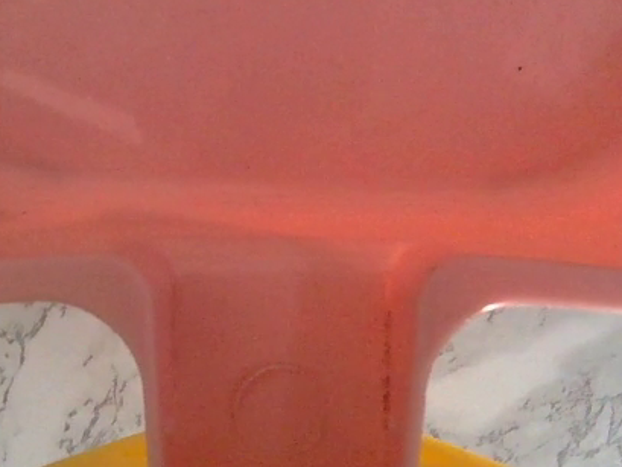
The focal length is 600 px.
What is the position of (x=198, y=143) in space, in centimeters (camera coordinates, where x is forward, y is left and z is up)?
(9.2, 1.7, 1.4)

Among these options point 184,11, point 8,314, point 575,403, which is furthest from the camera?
point 575,403

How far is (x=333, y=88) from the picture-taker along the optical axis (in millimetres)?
91

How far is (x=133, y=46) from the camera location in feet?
0.29

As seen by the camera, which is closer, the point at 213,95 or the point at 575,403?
the point at 213,95

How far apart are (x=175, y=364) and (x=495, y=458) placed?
11.0cm

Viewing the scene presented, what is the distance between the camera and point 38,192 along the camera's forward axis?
0.284 feet

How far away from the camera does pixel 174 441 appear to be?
0.178 feet

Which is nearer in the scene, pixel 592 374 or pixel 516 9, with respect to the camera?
pixel 516 9

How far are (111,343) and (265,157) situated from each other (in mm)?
53

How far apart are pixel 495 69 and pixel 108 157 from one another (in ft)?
0.20

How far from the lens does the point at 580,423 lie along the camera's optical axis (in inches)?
5.39

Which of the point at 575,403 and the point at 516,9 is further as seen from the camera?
the point at 575,403

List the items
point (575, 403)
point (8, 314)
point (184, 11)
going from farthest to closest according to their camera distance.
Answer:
point (575, 403)
point (8, 314)
point (184, 11)

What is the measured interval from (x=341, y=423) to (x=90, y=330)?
76mm

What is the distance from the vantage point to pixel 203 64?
0.294 ft

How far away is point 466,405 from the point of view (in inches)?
5.17

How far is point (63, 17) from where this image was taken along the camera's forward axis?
0.286 feet

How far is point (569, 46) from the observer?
0.09m

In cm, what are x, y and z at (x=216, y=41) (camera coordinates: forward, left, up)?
(8.9, 1.4, 2.8)

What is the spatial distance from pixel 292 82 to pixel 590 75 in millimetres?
45

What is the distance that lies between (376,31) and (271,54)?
0.052 ft

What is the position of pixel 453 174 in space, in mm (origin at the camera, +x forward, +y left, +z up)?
(94, -22, 9)
